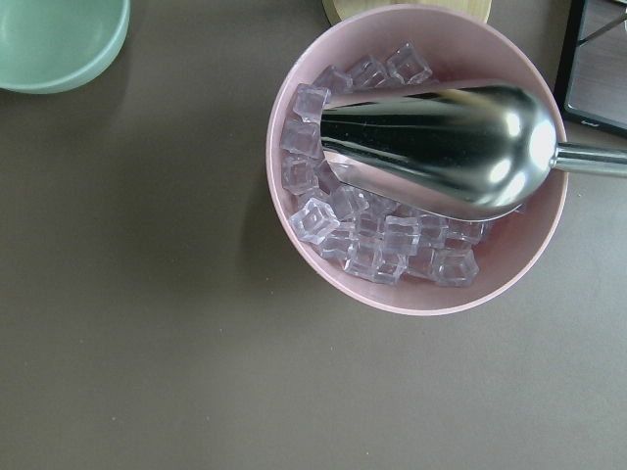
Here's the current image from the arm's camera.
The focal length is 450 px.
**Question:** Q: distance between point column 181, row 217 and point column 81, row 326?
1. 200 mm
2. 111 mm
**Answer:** 2.

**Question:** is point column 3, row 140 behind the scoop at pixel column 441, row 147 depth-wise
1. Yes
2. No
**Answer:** 1.

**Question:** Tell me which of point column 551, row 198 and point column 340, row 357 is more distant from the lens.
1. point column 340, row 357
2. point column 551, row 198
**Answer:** 1.

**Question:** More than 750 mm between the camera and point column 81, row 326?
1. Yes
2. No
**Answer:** 2.

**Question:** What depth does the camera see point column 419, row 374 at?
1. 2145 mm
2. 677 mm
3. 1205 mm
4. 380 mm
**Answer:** 4.

